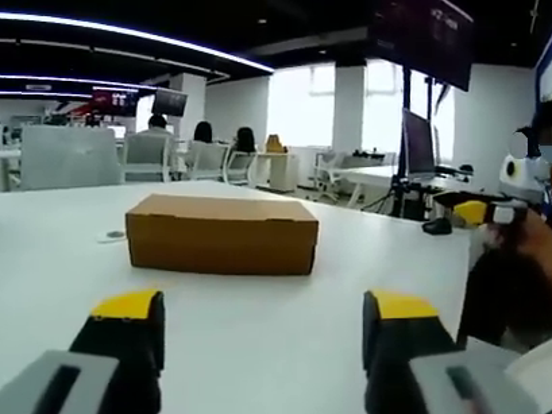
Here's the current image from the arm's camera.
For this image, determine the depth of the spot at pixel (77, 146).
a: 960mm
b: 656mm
a

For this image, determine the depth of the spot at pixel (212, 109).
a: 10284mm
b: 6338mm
b

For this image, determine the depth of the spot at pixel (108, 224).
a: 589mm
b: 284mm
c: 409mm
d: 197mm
a

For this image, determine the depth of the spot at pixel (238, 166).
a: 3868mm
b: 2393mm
a

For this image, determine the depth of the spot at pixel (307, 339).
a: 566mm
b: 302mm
b

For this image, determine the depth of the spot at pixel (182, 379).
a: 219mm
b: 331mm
a

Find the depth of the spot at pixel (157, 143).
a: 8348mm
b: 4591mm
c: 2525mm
c

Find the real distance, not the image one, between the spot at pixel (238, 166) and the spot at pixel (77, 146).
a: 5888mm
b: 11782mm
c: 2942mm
c

